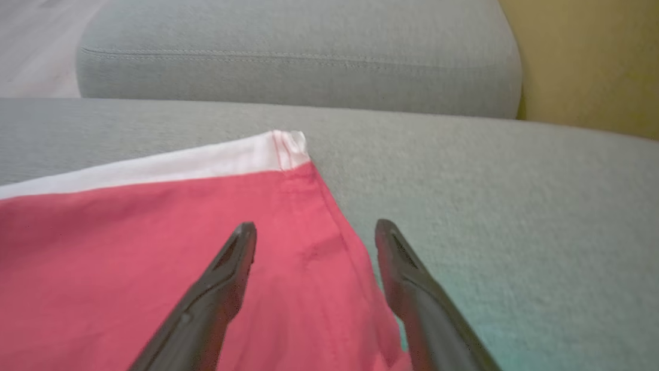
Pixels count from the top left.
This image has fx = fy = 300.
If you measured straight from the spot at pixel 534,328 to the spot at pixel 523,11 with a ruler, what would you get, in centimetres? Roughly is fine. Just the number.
42
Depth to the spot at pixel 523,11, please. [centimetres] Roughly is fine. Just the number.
39
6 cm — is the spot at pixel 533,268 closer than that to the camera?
No
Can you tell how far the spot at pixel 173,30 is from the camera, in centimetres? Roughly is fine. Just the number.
34
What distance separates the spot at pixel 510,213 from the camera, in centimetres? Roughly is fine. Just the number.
15
